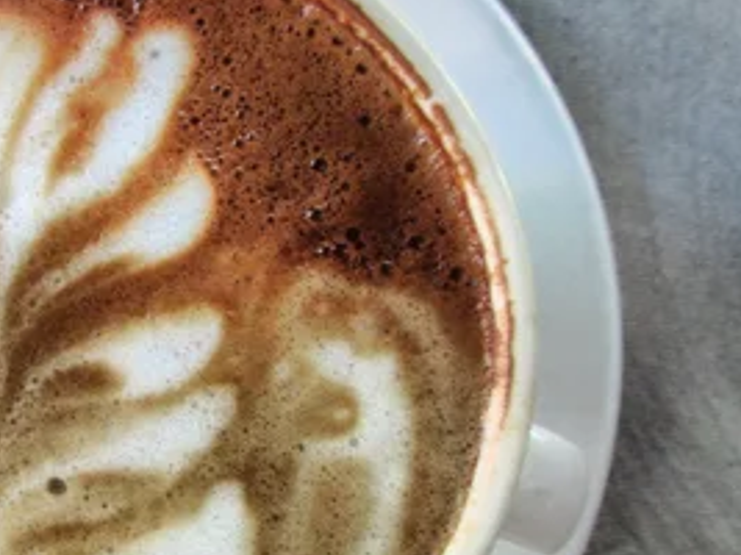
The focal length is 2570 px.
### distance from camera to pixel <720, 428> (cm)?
About 37.3 centimeters.

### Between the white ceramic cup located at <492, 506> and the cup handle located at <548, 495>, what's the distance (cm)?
About 1.6 centimeters.

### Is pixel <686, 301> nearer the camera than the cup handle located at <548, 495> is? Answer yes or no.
No.

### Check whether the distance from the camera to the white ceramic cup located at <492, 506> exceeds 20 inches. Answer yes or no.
No.

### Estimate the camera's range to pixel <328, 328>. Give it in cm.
About 31.6 centimeters.

